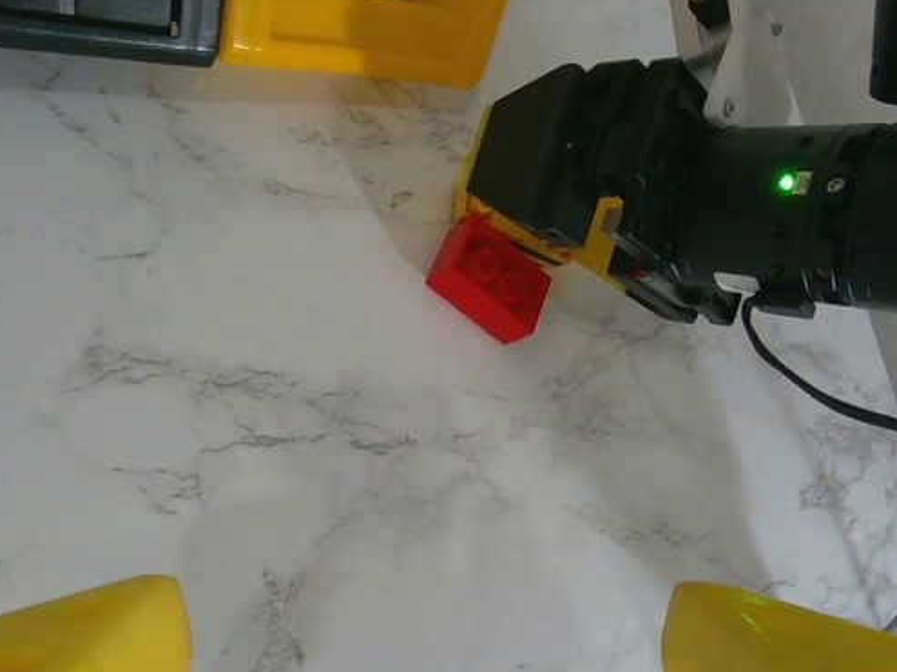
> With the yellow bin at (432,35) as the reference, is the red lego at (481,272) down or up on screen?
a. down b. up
a.
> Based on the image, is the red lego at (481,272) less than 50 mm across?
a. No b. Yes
b.
